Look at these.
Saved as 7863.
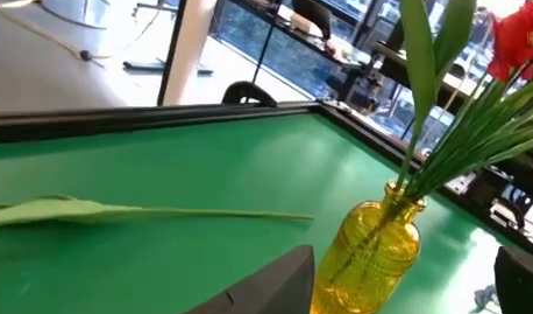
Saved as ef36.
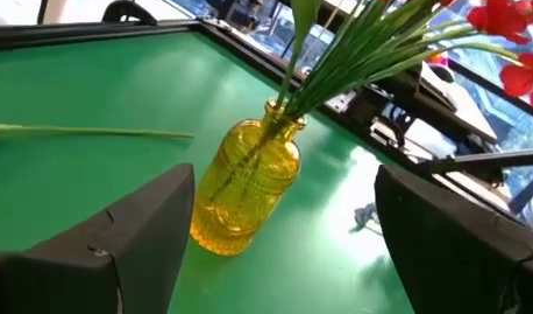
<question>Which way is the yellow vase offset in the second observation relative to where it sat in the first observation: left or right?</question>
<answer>left</answer>
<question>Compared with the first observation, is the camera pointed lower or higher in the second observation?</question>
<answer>lower</answer>
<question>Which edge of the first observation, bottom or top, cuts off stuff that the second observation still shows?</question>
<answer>bottom</answer>
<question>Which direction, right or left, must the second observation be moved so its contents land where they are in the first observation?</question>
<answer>right</answer>
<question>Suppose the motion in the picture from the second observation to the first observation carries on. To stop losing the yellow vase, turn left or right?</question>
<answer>right</answer>
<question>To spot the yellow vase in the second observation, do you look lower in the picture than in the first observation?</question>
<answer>no</answer>
